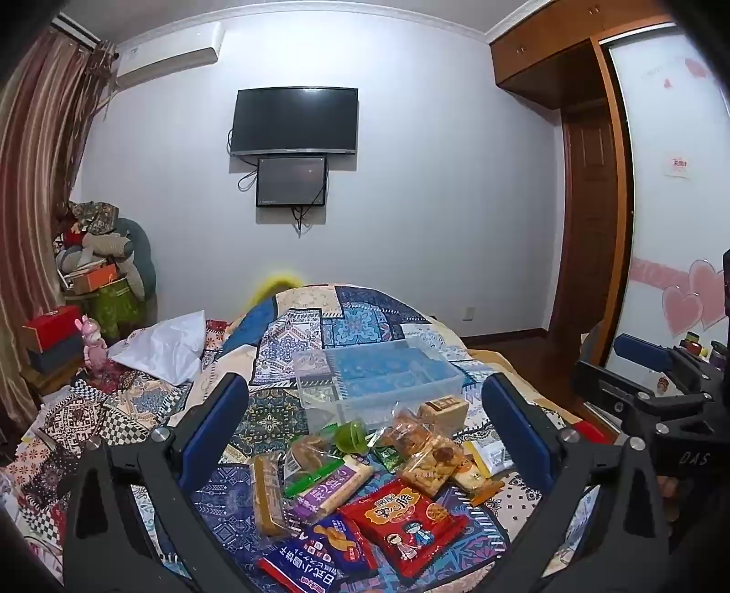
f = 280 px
At what distance from the camera does the purple-and-cream bar at (x=333, y=488) appear? Roughly is fine. -> Roughly 262 millimeters
At what distance from the camera does the patchwork bedspread at (x=320, y=329) appear? Roughly is fine. -> Roughly 761 millimeters
At what distance from the camera does the long brown bar at (x=269, y=497) appear? Roughly is fine. -> Roughly 240 millimeters
At what distance from the camera does the tan boxed cake at (x=445, y=406) appear? Roughly is fine. -> Roughly 372 millimeters
At what distance from the camera does the small green jelly cup at (x=349, y=436) appear? Roughly is fine. -> Roughly 342 millimeters
At what distance from the camera does the red packet at (x=406, y=525) appear? Roughly is fine. -> Roughly 205 millimeters
does the spot at (x=274, y=73) sit further than 2000 millimeters away from the lens -> No
what is the distance from camera to the spot at (x=404, y=196) minus the distance to the spot at (x=462, y=503)
Roughly is fine. -> Roughly 1379 millimeters
